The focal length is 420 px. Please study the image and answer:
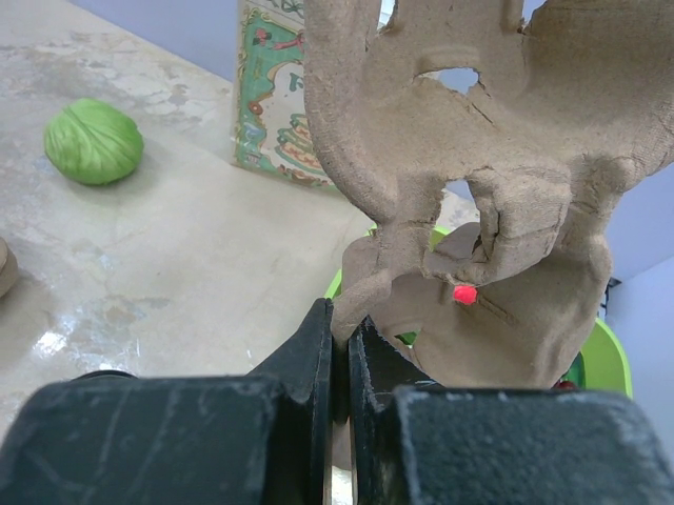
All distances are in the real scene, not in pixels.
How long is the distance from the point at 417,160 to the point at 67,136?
480mm

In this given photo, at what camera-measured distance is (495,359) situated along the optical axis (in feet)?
0.52

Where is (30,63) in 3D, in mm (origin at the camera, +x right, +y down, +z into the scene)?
(-443, -275, 576)

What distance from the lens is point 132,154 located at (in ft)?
1.58

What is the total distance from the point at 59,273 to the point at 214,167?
22.9cm

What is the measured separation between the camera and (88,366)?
0.41 m

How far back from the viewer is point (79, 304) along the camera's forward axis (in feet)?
1.43

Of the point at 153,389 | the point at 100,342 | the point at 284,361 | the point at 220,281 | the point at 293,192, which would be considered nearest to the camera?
the point at 153,389

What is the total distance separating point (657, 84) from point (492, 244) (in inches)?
2.25

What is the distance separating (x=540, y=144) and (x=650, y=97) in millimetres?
29

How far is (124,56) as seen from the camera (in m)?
0.63

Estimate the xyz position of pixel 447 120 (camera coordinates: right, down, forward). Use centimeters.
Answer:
(2.6, -3.5, 10.5)

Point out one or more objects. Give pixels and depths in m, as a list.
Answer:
- green ball [93, 140]: 0.450 m
- raised brown tray [506, 210]: 0.094 m

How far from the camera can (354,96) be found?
8.5 centimetres

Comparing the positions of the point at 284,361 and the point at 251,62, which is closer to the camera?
the point at 284,361

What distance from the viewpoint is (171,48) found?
0.66 meters

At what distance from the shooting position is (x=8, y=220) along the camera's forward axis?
46.0cm
